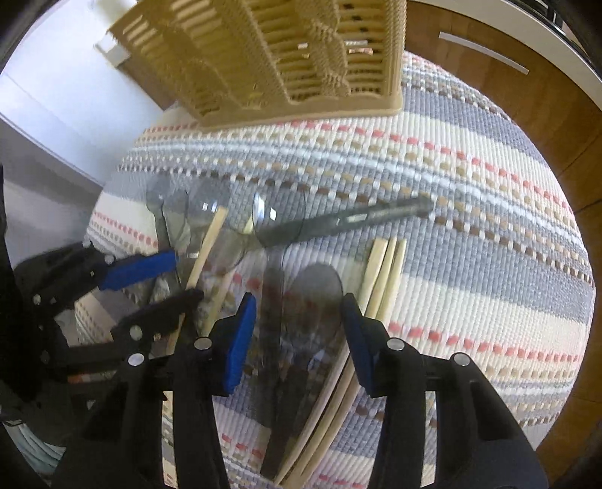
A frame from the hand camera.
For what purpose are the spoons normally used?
Eating or serving food

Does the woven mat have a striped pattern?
Yes, the woven mat has a striped pattern.

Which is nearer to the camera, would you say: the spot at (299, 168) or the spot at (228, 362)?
the spot at (228, 362)

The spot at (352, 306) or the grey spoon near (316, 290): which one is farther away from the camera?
the grey spoon near (316, 290)

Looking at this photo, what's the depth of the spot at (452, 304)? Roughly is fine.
106 mm

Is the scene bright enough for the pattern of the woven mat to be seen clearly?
Yes, the lighting is sufficient for the pattern of the mat to be seen clearly.

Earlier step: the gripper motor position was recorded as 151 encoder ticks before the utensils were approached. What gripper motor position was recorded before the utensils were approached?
The recorded gripper motor position was 151 encoder ticks.

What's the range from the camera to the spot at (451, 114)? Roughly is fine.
129 mm

